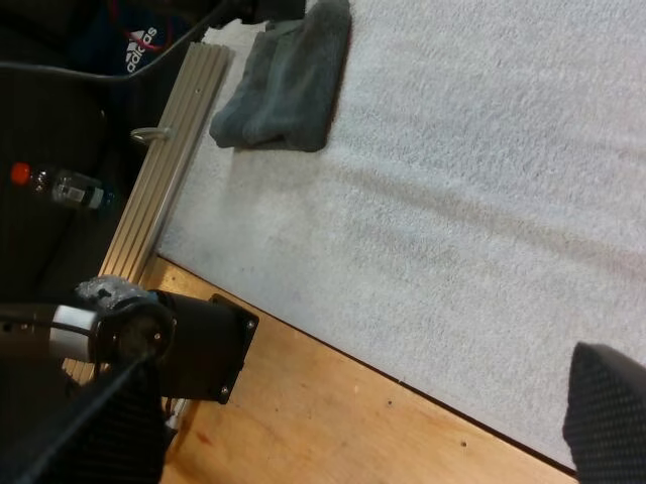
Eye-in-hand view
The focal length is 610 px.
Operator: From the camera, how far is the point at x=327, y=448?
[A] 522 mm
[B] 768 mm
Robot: [A] 522 mm
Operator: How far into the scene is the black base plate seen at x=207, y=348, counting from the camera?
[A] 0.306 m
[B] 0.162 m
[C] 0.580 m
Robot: [C] 0.580 m
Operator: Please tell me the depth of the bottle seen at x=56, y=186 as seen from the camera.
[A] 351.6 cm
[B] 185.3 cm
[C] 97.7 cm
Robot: [C] 97.7 cm
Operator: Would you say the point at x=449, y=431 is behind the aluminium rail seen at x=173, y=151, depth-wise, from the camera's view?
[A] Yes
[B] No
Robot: [B] No
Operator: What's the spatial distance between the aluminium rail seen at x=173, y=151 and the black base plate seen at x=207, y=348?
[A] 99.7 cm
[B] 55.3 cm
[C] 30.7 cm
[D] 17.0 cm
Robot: [C] 30.7 cm
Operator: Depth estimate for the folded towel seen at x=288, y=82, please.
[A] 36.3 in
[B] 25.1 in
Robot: [B] 25.1 in
